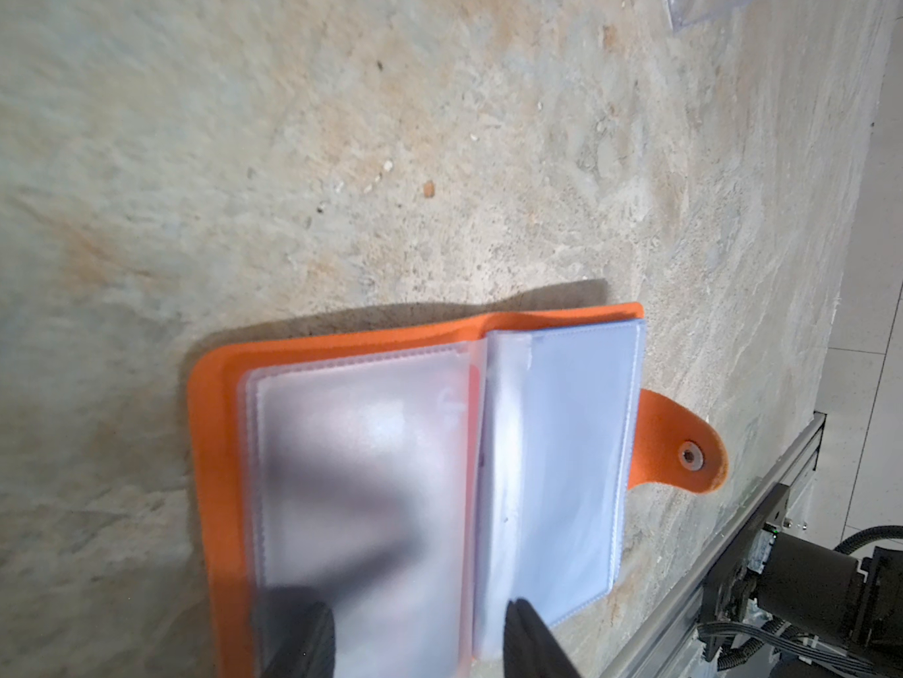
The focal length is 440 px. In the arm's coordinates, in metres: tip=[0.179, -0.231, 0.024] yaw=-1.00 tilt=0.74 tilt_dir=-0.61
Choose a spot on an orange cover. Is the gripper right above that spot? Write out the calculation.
Orange cover: pixel (670, 429)
Where the gripper would land: (377, 595)
Error right in the image ≈ 0.122 m
Error up in the image ≈ 0.014 m
Image right, in the arm's axes = (cos(yaw), sin(yaw)) = (cos(-1.00), sin(-1.00)) = (0.540, -0.841)
Image up, in the arm's axes = (-sin(yaw), cos(yaw)) = (0.841, 0.540)
Move = error right × image right + error up × image up = 0.122 × (0.540, -0.841) + 0.014 × (0.841, 0.540) = (0.078, -0.095) m
Goal = tip + move = (0.179, -0.231) + (0.078, -0.095) = (0.257, -0.326) m
Length of the move = √(0.078² + (-0.095)²) = 0.123 m
Lined up (within 0.02 m)? 0.123 ≥ 0.02, so no
